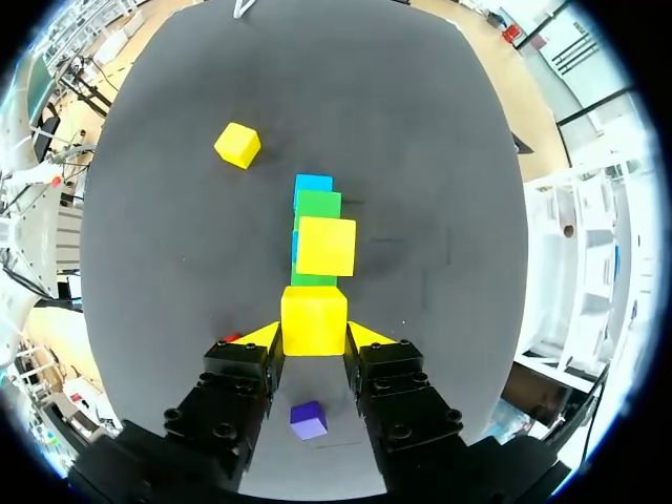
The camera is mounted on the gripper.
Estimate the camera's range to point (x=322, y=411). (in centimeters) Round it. 19cm
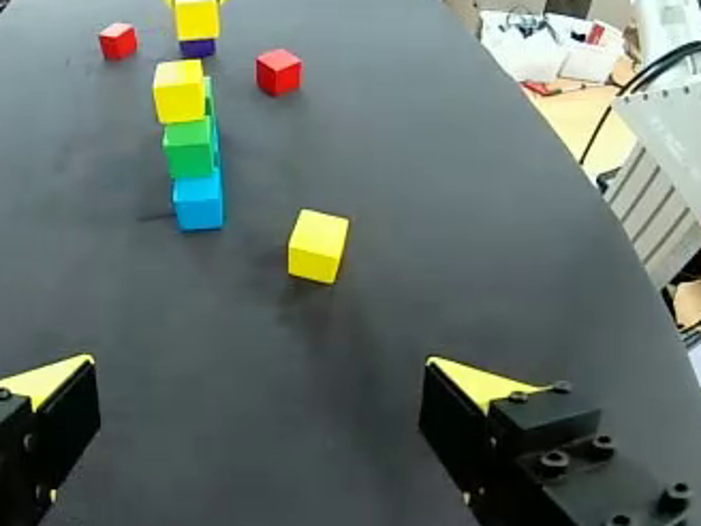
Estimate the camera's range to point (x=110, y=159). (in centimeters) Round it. 33cm
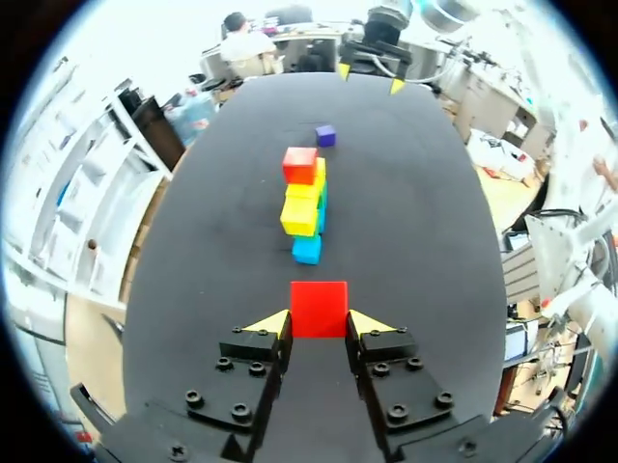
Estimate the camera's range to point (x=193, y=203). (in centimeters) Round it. 33cm
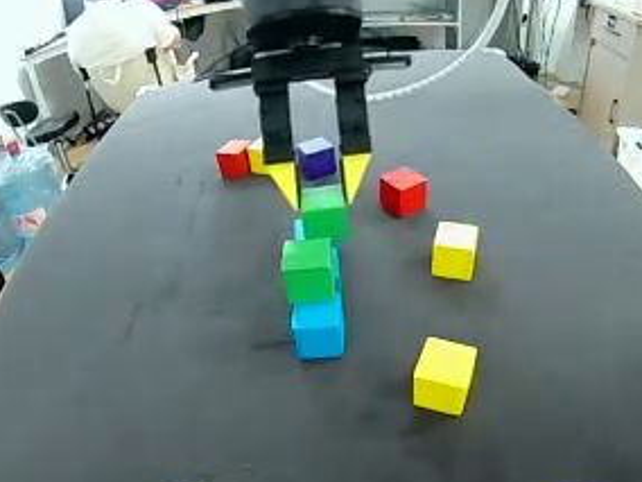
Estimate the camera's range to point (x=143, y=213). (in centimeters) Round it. 49cm
